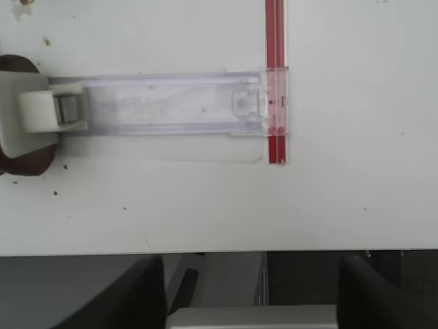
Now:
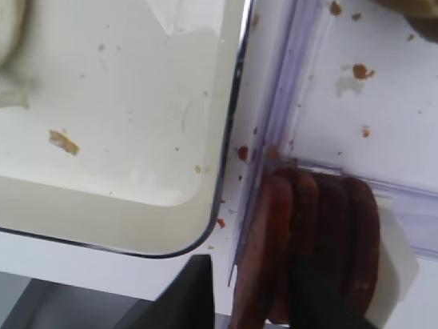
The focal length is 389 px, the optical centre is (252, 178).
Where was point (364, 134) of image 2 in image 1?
[47, 43]
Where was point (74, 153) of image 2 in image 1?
out of view
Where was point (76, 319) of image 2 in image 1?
out of view
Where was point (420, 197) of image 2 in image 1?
[110, 84]
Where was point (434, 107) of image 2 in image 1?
[81, 11]
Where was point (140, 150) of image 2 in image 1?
out of view
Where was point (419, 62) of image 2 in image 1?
out of view
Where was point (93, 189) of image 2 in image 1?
out of view
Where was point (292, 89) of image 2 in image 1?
out of view
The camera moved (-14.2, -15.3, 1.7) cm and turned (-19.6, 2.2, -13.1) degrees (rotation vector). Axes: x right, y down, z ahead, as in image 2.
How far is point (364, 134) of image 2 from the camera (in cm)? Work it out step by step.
Match in image 1: (47, 43)
Lens distortion: small
With the camera's turn undone = (47, 43) rotated by (19.6, -2.2, 13.1) degrees = (38, -202)
Parallax in y = -202 - 134 = -336 px
Pixels from centre = -202 - 178 = -380 px
Depth = (focal length · move down - pixels from centre · move ahead) / parallax = (389 · (-15.3) - (-380) · 1.7) / (-336) = (-5951.7 - (-646)) / (-336) = -5305.7 / (-336) = 15.8 cm
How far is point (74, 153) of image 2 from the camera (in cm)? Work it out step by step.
Match in image 1: out of view, so can't triangulate
Depth by eye ≈ 17.3 cm
